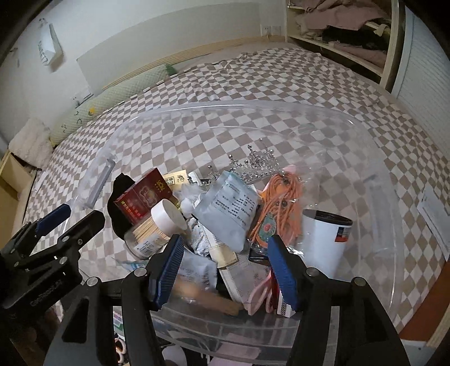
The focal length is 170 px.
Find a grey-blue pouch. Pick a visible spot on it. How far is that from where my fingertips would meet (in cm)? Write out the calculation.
Where the fingertips would meet: pixel (227, 241), depth ≈ 12.9 cm
Grey-blue pouch: pixel (231, 208), depth ≈ 19.5 cm
Ahead = object depth − fingertip depth = 19.5 − 12.9 = 6.6 cm
Right of the fingertips ≈ 0.4 cm
Down from the fingertips ≈ -2.0 cm
Straight-line distance = √(ahead² + right² + down²) = √(6.6² + 0.4² + (-2.0)²) = 6.9 cm
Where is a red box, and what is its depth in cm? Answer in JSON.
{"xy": [143, 200], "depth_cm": 24.3}
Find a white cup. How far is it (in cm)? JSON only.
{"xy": [323, 236], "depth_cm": 15.6}
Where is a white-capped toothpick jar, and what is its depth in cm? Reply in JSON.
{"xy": [157, 225], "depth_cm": 19.2}
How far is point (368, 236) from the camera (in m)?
0.26
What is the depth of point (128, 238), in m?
0.21
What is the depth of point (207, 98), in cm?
57.0
